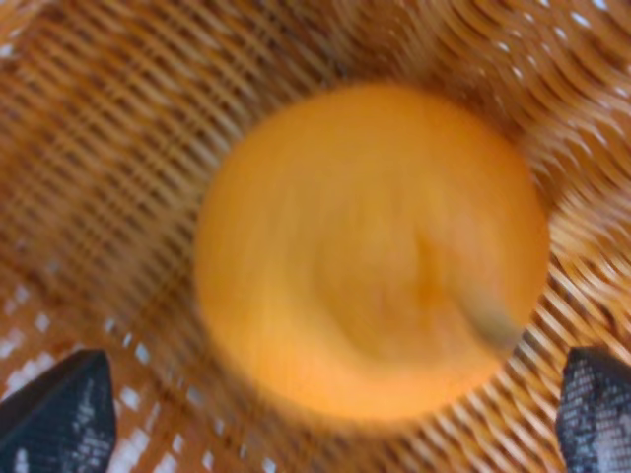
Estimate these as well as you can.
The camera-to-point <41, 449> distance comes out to one hundred millimetres.
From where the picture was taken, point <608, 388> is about one hundred ten millimetres away.
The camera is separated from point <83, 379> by one hundred thirteen millimetres.
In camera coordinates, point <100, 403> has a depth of one hundred eighteen millimetres.
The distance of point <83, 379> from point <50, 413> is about twelve millimetres.
